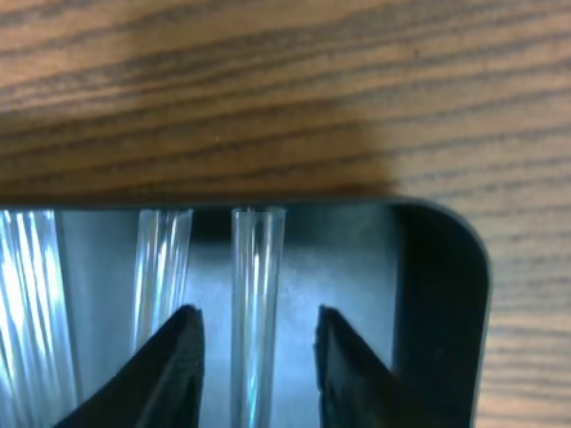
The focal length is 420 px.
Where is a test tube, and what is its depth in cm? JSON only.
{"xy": [257, 224], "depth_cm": 14.4}
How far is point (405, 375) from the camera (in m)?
0.147
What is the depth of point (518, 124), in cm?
13.4
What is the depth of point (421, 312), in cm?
13.6
